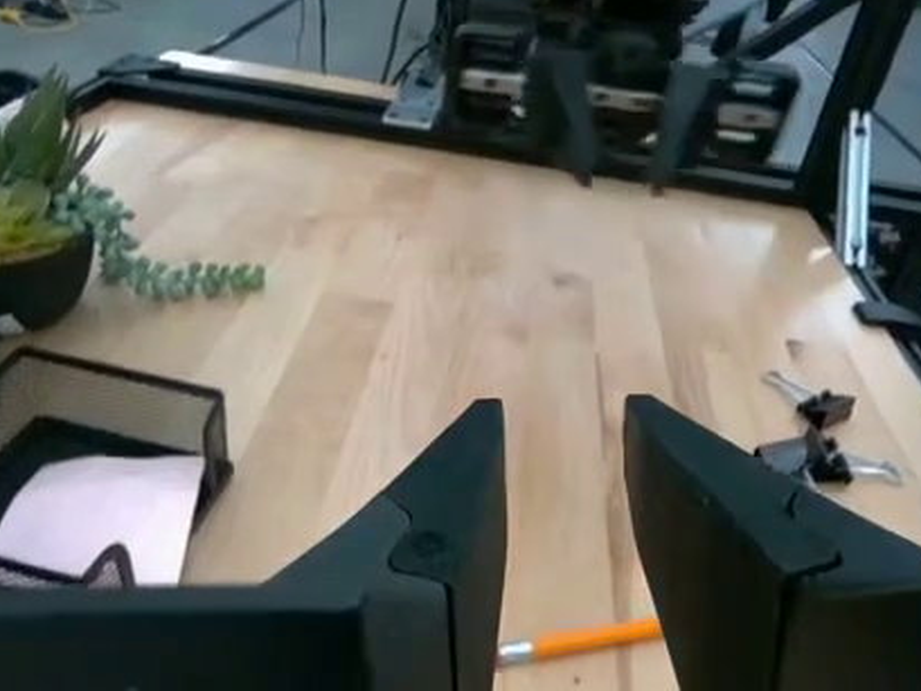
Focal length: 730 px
[request] How far in front of the tool tip does the orange pencil sit along the approach axis, ignoring sideways offset (millimeters)?
[reply] ~138 mm
[request] Give the lateral move that would center the gripper on the orange pencil. Answer in millimeters.
[reply] 26 mm to the right
[request] In the tool frame, what's the up-or-down component of the offset to the orange pencil from the tool axis (millimeters)?
[reply] 185 mm down
